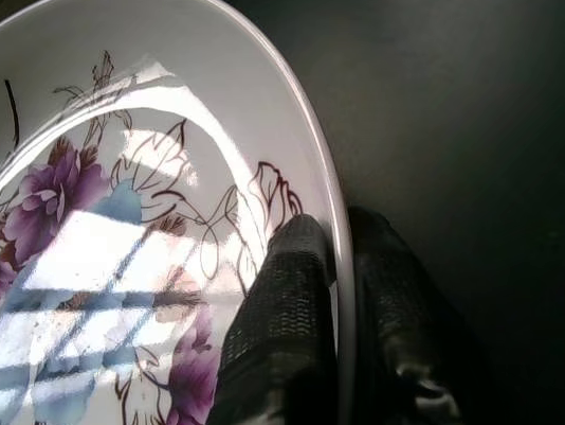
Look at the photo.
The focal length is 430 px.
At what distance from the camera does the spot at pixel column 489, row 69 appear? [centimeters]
Roughly 13.8 cm from the viewpoint.
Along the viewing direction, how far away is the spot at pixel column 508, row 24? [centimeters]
The camera is 14.1 cm from the spot at pixel column 508, row 24.
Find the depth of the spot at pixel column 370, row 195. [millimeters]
I'd say 129 mm.
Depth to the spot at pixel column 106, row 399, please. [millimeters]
Roughly 122 mm from the viewpoint.
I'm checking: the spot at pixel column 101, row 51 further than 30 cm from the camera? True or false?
false
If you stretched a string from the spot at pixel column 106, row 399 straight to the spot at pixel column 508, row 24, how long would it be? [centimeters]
The distance is about 17.2 cm.
